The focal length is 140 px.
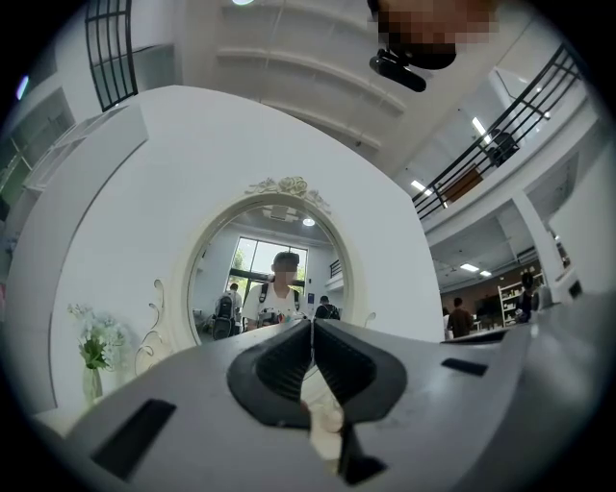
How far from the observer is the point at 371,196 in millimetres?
713

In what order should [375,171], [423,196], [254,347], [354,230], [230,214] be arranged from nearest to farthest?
[254,347] < [230,214] < [354,230] < [375,171] < [423,196]

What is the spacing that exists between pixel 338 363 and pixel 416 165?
17.208ft

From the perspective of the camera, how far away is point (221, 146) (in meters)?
0.519

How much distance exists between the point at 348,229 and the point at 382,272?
0.675 feet

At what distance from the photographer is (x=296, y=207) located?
0.510m

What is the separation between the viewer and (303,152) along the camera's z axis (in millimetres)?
687

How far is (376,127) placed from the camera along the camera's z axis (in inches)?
136.78

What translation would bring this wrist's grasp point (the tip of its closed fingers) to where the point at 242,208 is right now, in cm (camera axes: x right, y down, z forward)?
(-22.8, -18.3, 33.6)

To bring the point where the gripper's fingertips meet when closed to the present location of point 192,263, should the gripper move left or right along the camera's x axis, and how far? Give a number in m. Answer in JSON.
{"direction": "left", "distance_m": 0.323}

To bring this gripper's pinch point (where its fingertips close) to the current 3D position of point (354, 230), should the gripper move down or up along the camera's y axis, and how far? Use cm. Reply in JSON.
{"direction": "up", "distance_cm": 11.8}

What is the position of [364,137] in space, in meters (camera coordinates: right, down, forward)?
(1.732, -3.435, 3.767)

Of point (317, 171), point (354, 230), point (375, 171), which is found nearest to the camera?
point (354, 230)

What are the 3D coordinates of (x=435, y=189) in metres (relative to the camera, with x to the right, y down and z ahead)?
(2.685, -1.222, 2.395)

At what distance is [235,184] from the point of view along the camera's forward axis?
454mm

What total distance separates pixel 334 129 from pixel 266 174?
468.3cm

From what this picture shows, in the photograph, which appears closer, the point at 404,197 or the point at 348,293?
the point at 348,293

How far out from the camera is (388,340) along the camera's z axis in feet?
0.215

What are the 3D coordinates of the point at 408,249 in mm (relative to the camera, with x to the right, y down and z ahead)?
(502, 11, 651)

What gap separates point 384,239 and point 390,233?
74 mm

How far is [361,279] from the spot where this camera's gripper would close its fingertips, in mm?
365

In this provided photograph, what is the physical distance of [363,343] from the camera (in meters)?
0.066

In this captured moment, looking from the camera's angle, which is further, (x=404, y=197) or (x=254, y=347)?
(x=404, y=197)

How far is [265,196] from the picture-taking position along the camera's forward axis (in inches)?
18.37

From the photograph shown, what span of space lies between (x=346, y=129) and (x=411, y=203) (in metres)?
4.239

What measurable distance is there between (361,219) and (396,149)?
15.396 feet
